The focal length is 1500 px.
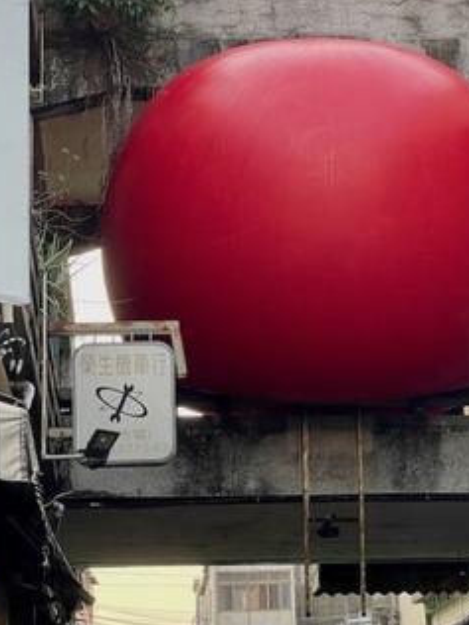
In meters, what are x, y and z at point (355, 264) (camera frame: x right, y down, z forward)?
(1.14, -0.46, 14.10)

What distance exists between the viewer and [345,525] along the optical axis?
712 inches

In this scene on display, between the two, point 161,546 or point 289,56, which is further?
point 161,546

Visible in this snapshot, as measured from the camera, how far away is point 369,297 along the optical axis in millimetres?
14153

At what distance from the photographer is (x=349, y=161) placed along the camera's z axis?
1427 cm

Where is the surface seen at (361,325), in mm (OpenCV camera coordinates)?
(1205, 122, 14264)

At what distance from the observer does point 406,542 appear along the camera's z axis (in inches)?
798

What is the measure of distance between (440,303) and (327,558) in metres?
7.63

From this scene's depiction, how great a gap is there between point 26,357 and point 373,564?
39.3 feet

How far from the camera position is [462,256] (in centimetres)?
1439

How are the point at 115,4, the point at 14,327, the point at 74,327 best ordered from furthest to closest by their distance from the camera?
the point at 115,4, the point at 74,327, the point at 14,327

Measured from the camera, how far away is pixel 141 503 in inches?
610

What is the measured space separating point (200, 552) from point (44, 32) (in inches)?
294

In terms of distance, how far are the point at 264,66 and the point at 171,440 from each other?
441 centimetres

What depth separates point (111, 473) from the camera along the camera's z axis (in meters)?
15.1

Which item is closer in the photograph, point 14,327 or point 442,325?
point 14,327

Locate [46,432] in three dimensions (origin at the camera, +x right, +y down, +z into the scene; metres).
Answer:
(-1.62, 1.04, 13.08)

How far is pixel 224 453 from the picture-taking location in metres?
15.3

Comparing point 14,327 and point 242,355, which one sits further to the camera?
point 242,355

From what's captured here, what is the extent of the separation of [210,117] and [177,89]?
0.85 m

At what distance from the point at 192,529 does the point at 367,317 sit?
5202mm

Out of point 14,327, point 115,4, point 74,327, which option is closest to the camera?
point 14,327

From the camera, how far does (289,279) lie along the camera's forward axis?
46.3 ft
